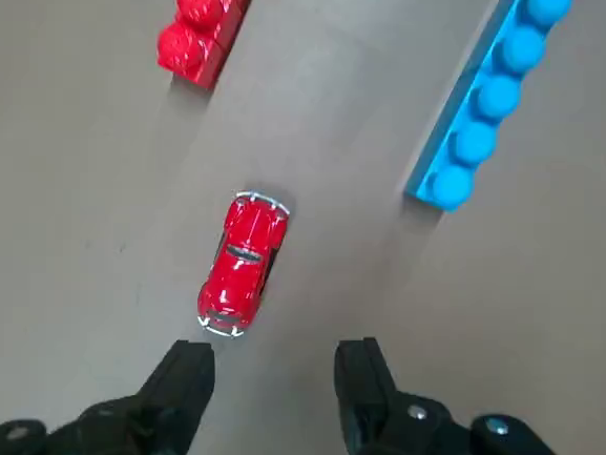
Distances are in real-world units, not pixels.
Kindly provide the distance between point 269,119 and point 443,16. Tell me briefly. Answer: The distance from point 269,119 to point 443,16 is 15.2 cm.
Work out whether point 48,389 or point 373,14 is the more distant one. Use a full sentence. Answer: Comparing point 48,389 with point 373,14, the object at greater depth is point 48,389.
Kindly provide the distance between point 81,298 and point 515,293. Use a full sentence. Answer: A string stretched from point 81,298 to point 515,293 would measure 36.7 cm.
